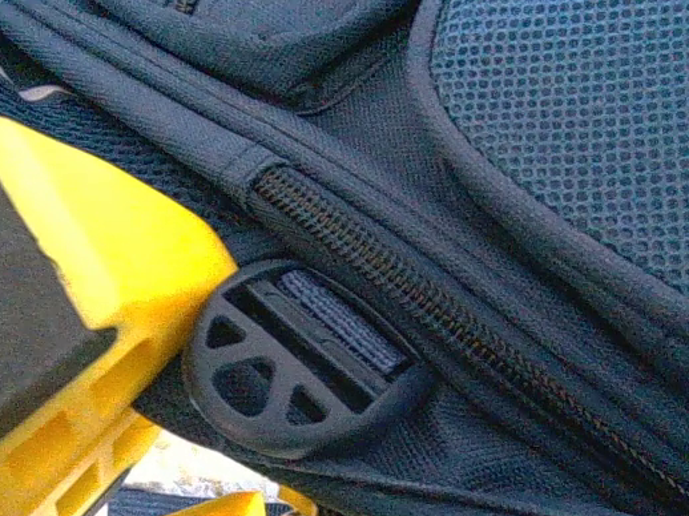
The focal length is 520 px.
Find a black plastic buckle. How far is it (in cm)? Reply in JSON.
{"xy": [277, 381], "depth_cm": 7.4}
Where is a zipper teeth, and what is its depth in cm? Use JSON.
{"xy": [474, 350], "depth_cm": 7.9}
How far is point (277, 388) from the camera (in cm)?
7.3
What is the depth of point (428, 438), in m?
0.08
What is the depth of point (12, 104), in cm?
10.0
